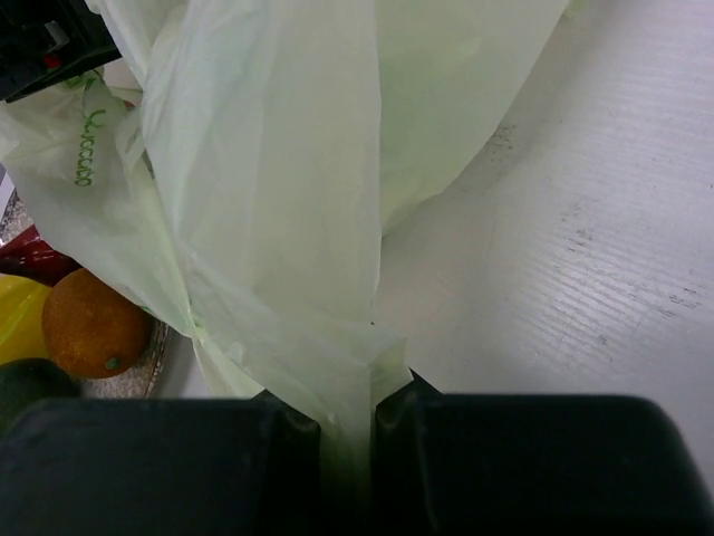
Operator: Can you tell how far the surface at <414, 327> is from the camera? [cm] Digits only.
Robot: 19
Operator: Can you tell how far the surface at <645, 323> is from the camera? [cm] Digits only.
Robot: 15
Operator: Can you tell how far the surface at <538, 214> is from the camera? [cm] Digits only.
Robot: 17
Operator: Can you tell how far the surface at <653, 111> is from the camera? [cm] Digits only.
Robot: 16
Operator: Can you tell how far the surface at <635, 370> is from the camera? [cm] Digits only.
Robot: 15
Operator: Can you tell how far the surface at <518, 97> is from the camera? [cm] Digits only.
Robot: 18
